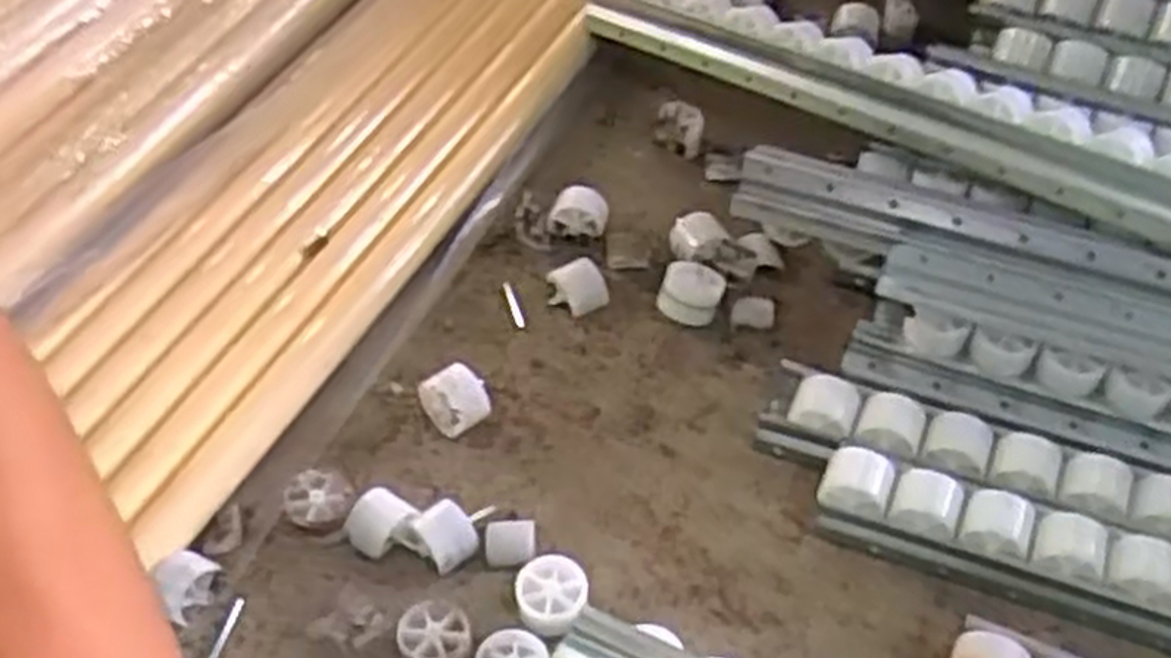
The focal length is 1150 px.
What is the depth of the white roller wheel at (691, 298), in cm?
68.9
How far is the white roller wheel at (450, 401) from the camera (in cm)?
64.3
